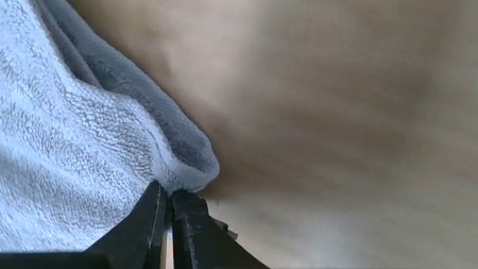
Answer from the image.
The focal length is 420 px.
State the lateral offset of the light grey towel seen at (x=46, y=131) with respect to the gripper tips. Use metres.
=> About 0.051 meters to the left, I think.
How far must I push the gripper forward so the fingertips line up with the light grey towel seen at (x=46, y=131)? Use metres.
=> 0.030 meters.
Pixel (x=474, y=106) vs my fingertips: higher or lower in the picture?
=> Pixel (x=474, y=106) is higher in the picture.
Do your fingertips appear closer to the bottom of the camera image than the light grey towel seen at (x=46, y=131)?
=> Yes.
